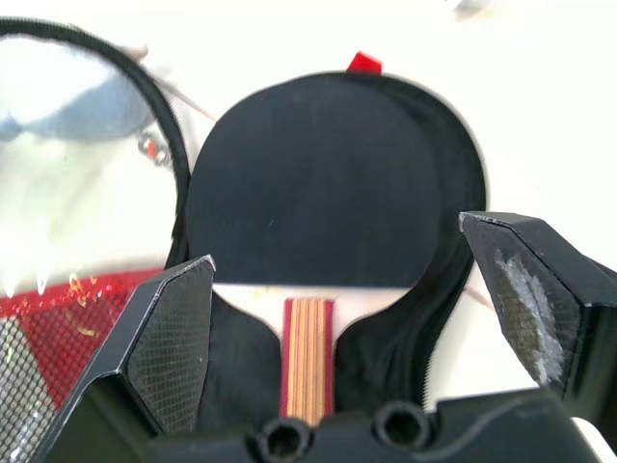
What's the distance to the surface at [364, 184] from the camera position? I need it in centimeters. 23.8
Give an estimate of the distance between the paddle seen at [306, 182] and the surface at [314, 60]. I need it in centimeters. 11.1
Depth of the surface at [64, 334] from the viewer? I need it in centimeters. 20.7
